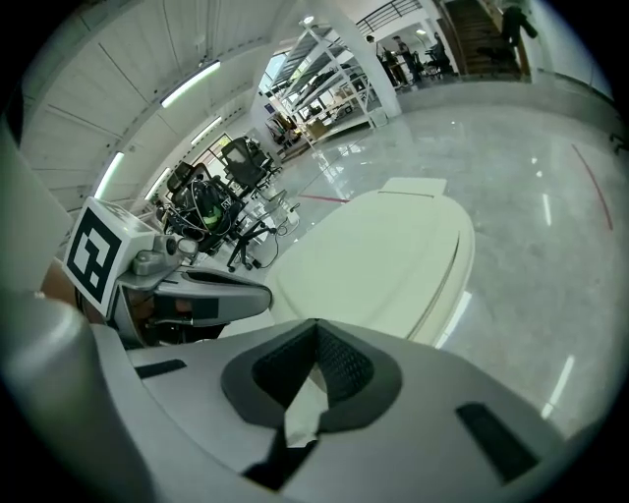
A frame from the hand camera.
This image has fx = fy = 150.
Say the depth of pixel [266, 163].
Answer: 3.75 meters
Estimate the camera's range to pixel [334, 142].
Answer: 2.46 meters
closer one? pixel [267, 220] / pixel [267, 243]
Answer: pixel [267, 243]
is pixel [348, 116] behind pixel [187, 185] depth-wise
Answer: yes
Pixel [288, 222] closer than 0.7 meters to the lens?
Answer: no
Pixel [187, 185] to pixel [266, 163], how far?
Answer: 3.28 meters
